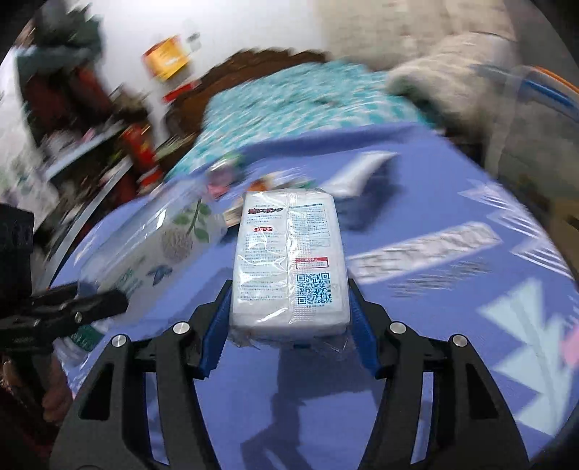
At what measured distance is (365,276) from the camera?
0.196m

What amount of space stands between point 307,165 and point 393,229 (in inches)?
10.44

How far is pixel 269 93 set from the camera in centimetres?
156.1

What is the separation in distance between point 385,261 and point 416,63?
26.31 inches

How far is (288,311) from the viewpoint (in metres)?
0.099

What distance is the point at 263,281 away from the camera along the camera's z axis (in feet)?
0.352

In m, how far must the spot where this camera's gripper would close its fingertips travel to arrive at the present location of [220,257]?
0.168

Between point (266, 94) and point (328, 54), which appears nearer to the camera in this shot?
point (266, 94)

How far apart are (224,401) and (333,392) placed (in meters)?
0.086

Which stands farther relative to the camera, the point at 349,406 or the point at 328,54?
the point at 328,54

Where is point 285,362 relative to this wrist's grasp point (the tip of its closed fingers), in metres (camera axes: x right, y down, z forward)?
(-0.005, 0.065, 0.025)

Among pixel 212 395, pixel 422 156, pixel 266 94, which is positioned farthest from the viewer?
pixel 266 94

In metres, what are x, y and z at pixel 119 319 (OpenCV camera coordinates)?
(-0.123, 0.062, 0.117)

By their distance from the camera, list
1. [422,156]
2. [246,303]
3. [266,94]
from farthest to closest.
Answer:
[266,94] → [422,156] → [246,303]

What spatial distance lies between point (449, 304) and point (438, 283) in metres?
0.024

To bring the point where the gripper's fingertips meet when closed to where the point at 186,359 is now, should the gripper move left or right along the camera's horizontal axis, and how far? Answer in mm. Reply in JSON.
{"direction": "left", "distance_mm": 36}

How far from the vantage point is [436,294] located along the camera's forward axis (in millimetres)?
156

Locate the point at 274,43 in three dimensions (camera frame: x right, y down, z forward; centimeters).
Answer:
(-15.7, -191.4, 164.3)

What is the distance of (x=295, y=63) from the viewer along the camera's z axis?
5.812 ft

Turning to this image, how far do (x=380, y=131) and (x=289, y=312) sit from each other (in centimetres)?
47.3

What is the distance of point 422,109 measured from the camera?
56.5cm

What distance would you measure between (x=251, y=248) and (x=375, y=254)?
0.142 m

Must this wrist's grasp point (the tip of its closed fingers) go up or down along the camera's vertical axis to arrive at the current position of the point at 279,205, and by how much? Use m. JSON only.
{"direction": "up", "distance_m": 0.053}

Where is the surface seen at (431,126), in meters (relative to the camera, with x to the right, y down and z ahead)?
(0.434, -0.326, 0.526)

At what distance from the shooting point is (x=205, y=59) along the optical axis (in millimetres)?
1572

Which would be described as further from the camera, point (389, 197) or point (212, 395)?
point (389, 197)

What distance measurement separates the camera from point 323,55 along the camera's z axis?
179.1 cm
